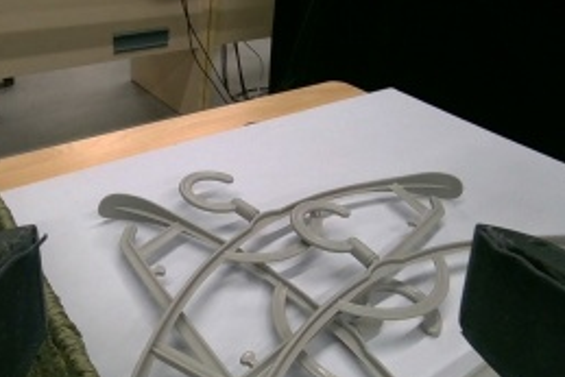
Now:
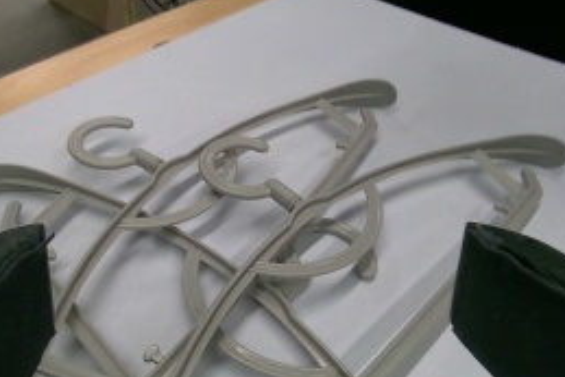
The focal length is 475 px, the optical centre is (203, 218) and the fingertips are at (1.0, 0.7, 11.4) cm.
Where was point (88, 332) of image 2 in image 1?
[193, 336]
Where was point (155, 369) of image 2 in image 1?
[251, 370]
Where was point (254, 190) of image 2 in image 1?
[337, 245]
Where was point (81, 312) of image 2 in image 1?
[188, 320]
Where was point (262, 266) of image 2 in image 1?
[344, 305]
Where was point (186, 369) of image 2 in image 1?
[276, 375]
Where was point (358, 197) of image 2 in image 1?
[426, 266]
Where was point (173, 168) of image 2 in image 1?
[267, 219]
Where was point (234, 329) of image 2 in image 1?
[315, 354]
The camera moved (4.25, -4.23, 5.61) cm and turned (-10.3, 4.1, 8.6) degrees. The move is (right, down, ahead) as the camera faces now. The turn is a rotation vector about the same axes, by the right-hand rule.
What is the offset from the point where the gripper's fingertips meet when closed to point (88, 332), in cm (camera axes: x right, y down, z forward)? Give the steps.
In image 1: (193, 336)
Lens distortion: small
With the camera's turn undone = (193, 336) rotated by (10.3, -4.1, -8.6) degrees = (171, 251)
Disparity in x = 171 - 88 = 83 px
Pixels from centre = 171 - 203 = -32 px
Depth = (focal length · move right - pixels from centre · move ahead) / disparity = (475 · 4.25 - (-32) · 5.61) / 83 = (2018.75 - (-179.52)) / 83 = 2198.27 / 83 = 26.5 cm
Right of the camera = (x - centre x) · depth / focal length = (88 - 203) · 26.5 / 475 = -6.4 cm
Down from the camera = (y - centre y) · depth / focal length = (332 - 218) · 26.5 / 475 = 6.4 cm
Offset = (right, down, depth) - fingertips = (-6.4, 6.4, 26.5) - (1.0, 0.7, 11.4) = (-7.4, 5.7, 15.1) cm
Is that point where the fingertips would close? no
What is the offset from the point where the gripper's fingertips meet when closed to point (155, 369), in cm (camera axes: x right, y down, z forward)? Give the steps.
In image 1: (251, 370)
Lens distortion: small
With the camera's turn undone = (251, 370) rotated by (10.3, -4.1, -8.6) degrees = (231, 274)
Disparity in y = 274 - 369 = -95 px
Pixels from centre = 274 - 218 = 56 px
Depth = (focal length · move down - pixels from centre · move ahead) / disparity = (475 · (-4.23) - 56 · 5.61) / (-95) = (-2009.25 - 314.16) / (-95) = -2323.41 / (-95) = 24.5 cm
Right of the camera = (x - centre x) · depth / focal length = (155 - 203) · 24.5 / 475 = -2.5 cm
Down from the camera = (y - centre y) · depth / focal length = (369 - 218) · 24.5 / 475 = 7.8 cm
Offset = (right, down, depth) - fingertips = (-2.5, 7.8, 24.5) - (1.0, 0.7, 11.4) = (-3.5, 7.1, 13.1) cm
Is that point where the fingertips would close? no
